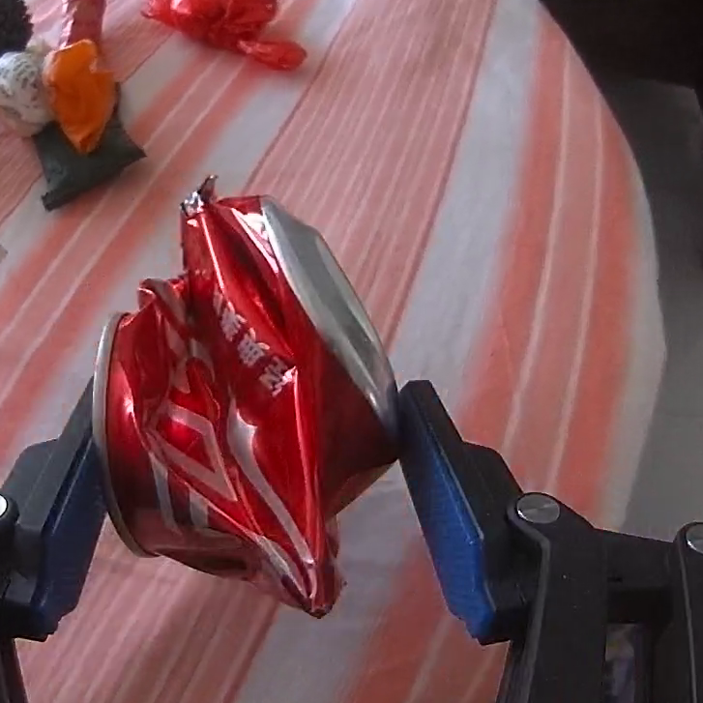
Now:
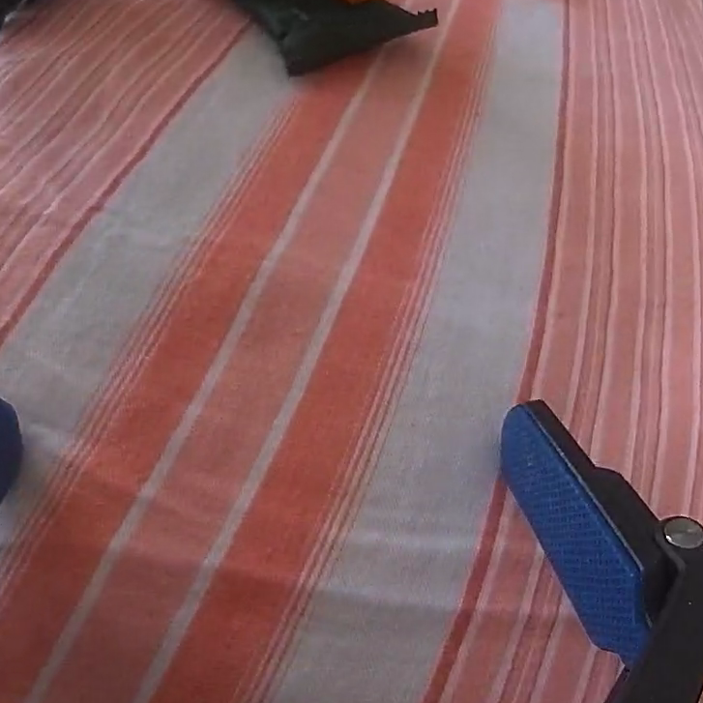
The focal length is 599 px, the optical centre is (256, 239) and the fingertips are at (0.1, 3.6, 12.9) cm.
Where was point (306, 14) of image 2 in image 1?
[60, 164]
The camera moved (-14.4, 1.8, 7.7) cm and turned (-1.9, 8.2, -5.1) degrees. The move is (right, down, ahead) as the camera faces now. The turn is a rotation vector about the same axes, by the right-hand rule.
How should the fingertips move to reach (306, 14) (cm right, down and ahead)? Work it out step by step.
In image 1: (60, 164)
Lens distortion: small
With the camera's turn undone = (60, 164) rotated by (1.9, -8.2, 5.1) degrees = (-32, 116)
Shift in x = -32 - 306 = -338 px
Pixels from centre = -32 - 256 = -288 px
Depth = (focal length * move right - pixels from centre * move ahead) / shift = (599 * (-14.4) - (-288) * 7.7) / (-338) = (-8625.6 - (-2217.6)) / (-338) = -6408 / (-338) = 19.0 cm
Right of the camera ~ 1.7 cm
Down from the camera ~ -7.5 cm
From the fingertips = (right, down, depth) - fingertips = (1.7, -7.5, 19.0) - (0.1, 3.6, 12.9) = (1.6, -11.1, 6.1) cm
Between the fingers? no
